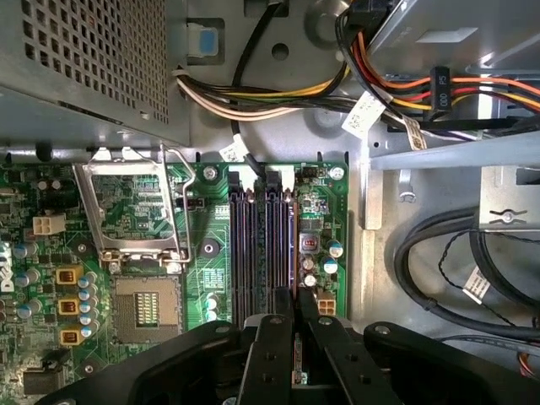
Does a 3 in opening suffice to grasp the empty processor socket across its width?
Answer: Yes
